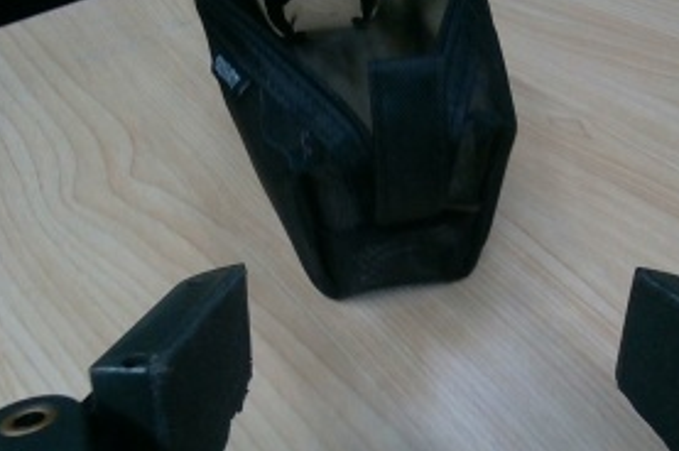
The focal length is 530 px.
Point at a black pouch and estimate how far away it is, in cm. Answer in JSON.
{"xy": [314, 109], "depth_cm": 14.4}
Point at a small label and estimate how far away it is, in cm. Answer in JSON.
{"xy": [229, 74], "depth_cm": 15.8}
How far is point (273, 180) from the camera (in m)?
0.15
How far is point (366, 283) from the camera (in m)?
0.18
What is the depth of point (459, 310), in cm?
18.1
